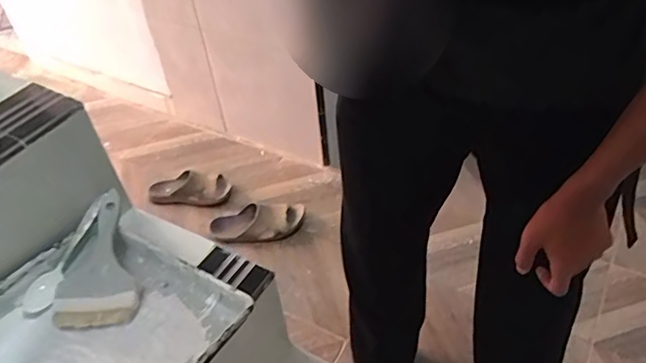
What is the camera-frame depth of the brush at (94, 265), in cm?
67.6
